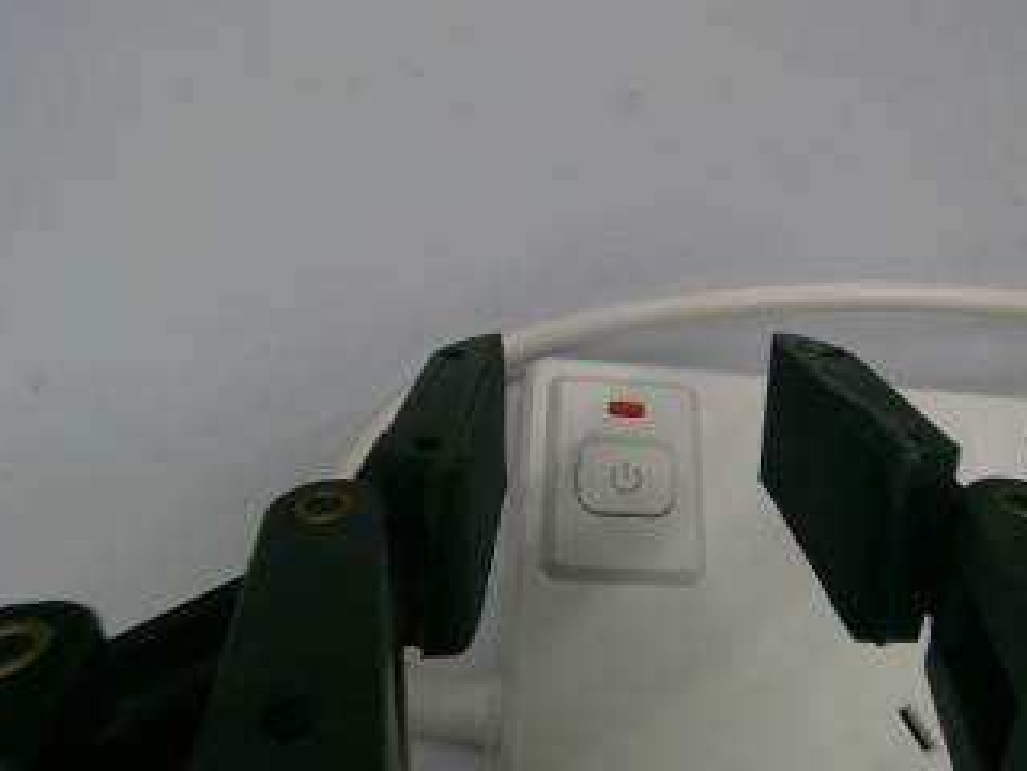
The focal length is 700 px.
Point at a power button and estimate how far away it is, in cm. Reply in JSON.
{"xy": [627, 473], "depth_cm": 12.6}
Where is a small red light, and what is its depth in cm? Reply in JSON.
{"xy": [621, 409], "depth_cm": 13.2}
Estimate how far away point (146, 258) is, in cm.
15.8
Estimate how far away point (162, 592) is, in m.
0.132
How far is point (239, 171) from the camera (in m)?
0.171
